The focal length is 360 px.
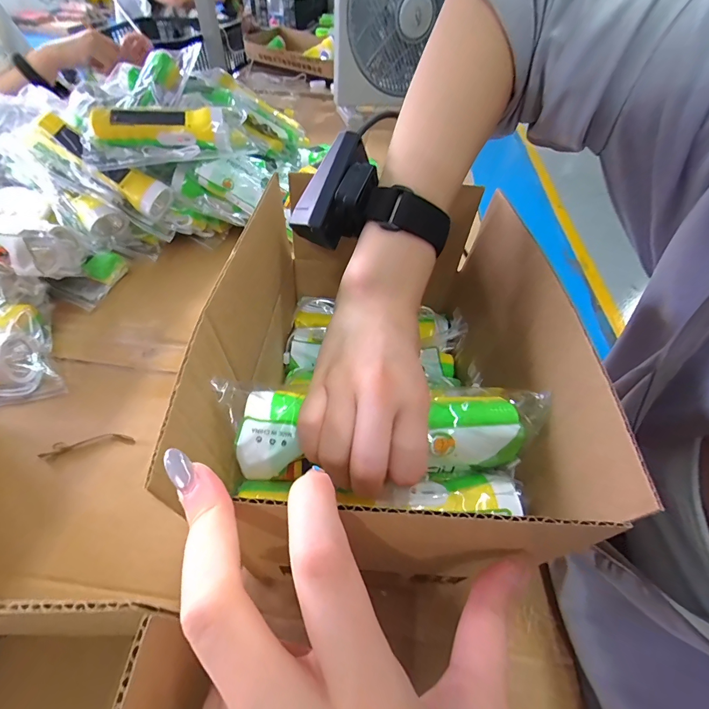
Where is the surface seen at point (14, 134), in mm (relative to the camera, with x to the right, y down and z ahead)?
(-435, -282, 458)

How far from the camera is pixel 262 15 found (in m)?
1.798

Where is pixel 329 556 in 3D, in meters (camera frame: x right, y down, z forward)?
(-0.007, 0.058, 0.103)

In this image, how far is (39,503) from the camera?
12.17 inches

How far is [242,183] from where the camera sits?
1.714 ft

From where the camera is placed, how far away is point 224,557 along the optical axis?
10.4cm

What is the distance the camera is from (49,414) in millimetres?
360

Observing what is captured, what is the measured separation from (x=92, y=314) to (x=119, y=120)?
257mm

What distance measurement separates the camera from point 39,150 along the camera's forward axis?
0.471 meters

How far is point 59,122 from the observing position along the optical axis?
1.534 feet

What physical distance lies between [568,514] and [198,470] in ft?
0.569

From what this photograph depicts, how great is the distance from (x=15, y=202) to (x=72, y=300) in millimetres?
251

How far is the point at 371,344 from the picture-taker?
0.201m

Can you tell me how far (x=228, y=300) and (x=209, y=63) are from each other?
1.218 meters

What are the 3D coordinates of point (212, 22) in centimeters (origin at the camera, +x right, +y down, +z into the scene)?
(-38.7, -90.2, 97.3)

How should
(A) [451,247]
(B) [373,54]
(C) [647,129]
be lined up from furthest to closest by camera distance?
(B) [373,54] → (A) [451,247] → (C) [647,129]

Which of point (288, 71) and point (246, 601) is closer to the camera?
point (246, 601)

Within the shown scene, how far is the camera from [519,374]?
10.26 inches

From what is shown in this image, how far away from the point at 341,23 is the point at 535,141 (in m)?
0.819

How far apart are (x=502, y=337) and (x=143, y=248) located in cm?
53.2

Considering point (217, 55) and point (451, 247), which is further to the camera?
point (217, 55)

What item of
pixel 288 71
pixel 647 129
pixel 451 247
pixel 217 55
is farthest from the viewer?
pixel 288 71

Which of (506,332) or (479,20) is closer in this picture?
(479,20)
